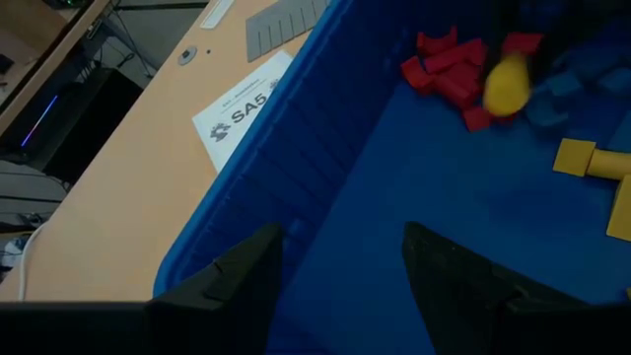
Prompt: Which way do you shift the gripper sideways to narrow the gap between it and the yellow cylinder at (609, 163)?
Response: Right

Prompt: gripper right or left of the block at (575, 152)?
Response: Left

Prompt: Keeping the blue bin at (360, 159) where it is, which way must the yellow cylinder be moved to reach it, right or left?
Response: Left

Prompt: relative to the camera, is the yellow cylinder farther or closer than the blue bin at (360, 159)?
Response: Closer

